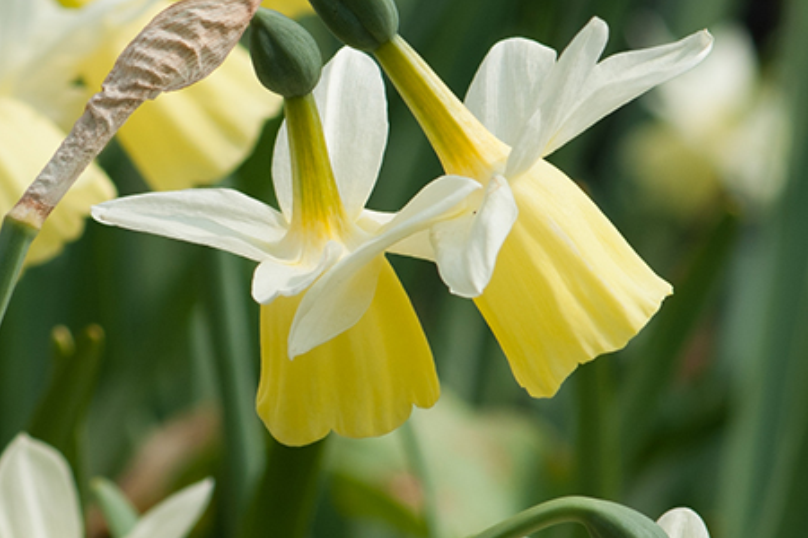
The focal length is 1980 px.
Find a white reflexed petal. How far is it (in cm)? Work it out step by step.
Position in the image: (202, 219)
Edge pixels: (96, 205), (286, 232)
Apparent span = sqrt((286 - 96)**2 + (232 - 205)**2) = 192 px
Actual span ~ 1.8 cm
Depth = focal length * actual span / apparent span = 1980 * 1.8 / 192 = 18.6 cm
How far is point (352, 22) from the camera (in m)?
0.186
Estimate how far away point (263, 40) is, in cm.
18.4
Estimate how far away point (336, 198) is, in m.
0.194
